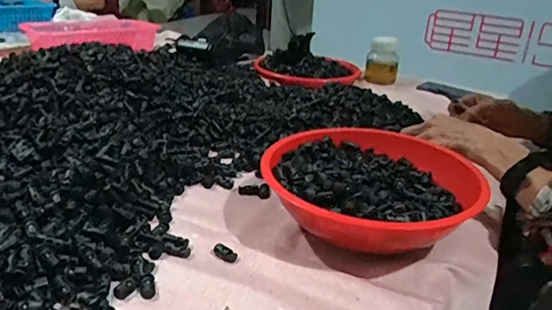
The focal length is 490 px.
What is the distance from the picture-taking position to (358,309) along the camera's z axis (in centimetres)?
45.1

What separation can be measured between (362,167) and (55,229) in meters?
0.35

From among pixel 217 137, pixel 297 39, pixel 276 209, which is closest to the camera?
pixel 276 209

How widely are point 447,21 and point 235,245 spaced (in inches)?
72.08

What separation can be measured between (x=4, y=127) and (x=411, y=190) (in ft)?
1.83

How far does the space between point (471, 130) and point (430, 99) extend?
0.41 meters

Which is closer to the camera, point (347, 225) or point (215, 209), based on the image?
point (347, 225)

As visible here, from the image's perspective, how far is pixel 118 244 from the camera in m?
0.50

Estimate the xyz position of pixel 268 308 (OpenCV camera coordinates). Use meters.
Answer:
(-0.006, 0.138, 0.442)

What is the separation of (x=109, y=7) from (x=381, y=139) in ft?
4.26

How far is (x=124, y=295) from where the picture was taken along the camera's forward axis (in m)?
0.46

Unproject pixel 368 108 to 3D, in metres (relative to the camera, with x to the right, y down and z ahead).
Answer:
(0.153, -0.077, 0.819)

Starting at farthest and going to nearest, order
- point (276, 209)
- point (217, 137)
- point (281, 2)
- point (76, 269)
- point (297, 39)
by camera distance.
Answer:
point (281, 2), point (297, 39), point (217, 137), point (276, 209), point (76, 269)

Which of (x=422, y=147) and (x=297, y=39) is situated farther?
(x=297, y=39)

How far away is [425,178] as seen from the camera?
1.965ft

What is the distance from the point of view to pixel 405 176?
1.919ft

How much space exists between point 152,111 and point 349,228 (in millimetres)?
397

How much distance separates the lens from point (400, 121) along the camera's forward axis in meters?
0.84

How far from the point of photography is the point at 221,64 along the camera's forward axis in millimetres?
1132

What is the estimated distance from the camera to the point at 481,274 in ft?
1.73

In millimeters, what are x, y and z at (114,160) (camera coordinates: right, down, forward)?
(-189, 6, 576)

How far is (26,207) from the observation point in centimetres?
52.6

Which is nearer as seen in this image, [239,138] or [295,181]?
[295,181]
